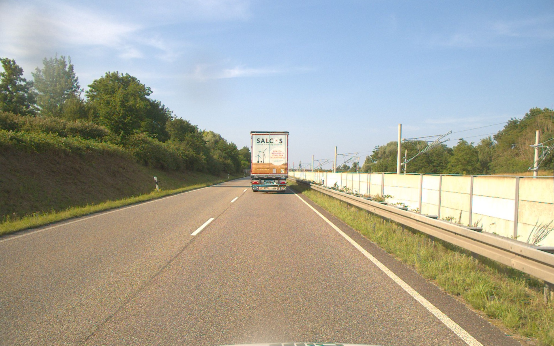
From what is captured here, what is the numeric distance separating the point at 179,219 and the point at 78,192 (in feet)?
36.4

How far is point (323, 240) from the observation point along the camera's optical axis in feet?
34.0

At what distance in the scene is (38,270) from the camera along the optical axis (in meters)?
6.93

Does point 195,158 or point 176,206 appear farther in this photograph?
point 195,158

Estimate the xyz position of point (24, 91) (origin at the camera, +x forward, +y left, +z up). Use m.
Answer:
(53.01, 29.23, 8.50)

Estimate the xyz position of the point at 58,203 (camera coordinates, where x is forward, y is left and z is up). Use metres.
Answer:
(19.24, 9.23, -1.31)

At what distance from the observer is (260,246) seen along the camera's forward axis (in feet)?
31.1

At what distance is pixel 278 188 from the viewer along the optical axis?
102 ft

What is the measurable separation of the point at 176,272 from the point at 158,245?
2498 mm

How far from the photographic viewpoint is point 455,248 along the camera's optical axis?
9003 millimetres

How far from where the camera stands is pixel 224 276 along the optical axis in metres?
6.72

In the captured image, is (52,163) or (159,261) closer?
(159,261)

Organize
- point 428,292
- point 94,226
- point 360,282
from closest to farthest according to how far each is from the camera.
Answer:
point 428,292, point 360,282, point 94,226

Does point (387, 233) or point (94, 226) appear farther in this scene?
point (94, 226)

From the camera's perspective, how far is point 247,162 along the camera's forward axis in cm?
3111

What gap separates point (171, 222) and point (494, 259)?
902 cm

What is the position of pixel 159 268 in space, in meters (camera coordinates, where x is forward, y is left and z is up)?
(7.25, 1.90, -1.46)

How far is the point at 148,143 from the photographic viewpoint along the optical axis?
49.1 meters

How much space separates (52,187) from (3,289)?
16.5 m

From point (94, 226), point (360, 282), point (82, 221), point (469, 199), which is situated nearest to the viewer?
point (360, 282)

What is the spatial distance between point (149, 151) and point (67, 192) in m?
25.1

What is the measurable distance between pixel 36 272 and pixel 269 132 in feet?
81.1

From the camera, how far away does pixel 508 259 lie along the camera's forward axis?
579cm
